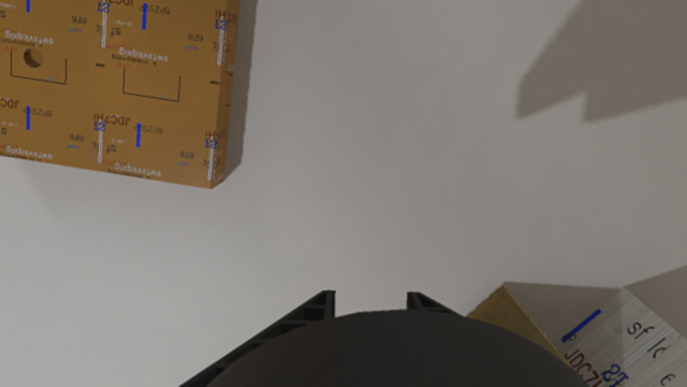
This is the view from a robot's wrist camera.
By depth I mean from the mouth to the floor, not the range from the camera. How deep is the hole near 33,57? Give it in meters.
0.004

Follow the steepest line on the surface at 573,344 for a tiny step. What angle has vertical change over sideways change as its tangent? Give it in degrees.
90

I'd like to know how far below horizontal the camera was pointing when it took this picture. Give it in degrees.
77

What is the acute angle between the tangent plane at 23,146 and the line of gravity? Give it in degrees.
90

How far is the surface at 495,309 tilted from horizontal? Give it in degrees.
57

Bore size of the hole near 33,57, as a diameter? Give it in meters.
0.009

